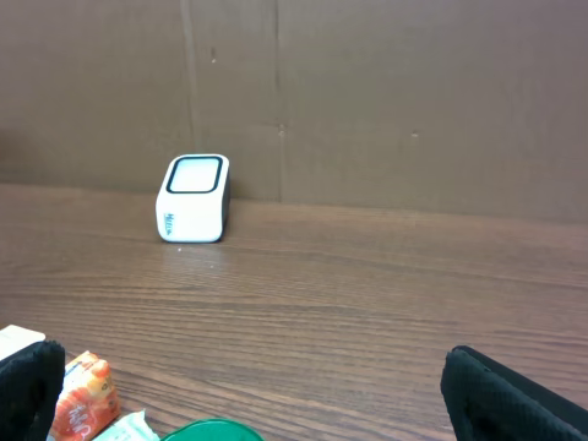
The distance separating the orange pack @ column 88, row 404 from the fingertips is 22.9 centimeters.
